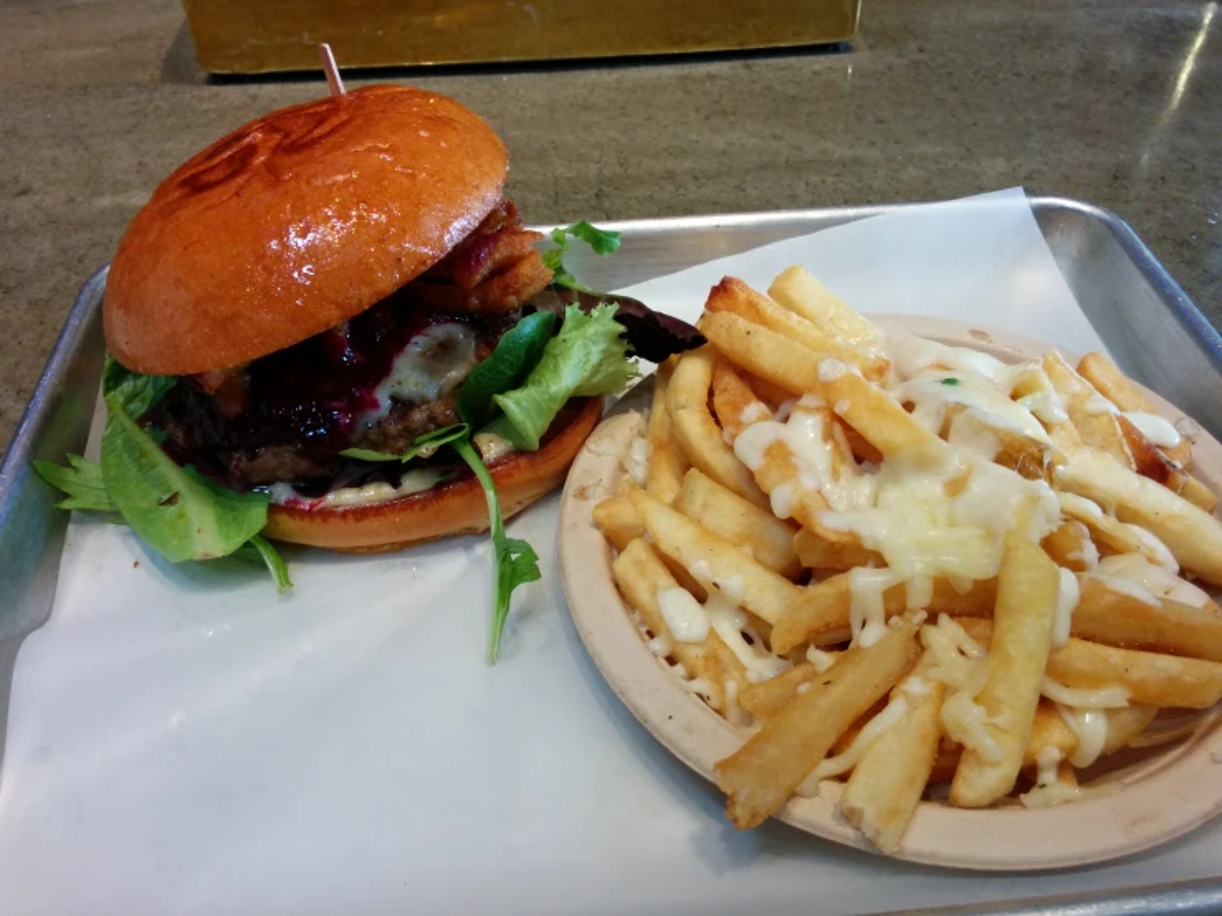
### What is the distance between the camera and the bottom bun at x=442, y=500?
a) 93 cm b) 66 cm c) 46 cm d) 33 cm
d) 33 cm

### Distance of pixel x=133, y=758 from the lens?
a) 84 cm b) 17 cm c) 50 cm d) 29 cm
d) 29 cm

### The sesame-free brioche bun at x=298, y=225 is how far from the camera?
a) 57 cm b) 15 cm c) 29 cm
c) 29 cm

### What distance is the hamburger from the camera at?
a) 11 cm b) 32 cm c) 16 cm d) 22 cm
b) 32 cm

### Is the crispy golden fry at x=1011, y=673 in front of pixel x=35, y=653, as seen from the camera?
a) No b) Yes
b) Yes

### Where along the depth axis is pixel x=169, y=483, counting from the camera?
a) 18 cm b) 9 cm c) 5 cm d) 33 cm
d) 33 cm

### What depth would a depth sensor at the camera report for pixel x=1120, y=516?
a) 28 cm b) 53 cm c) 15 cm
a) 28 cm

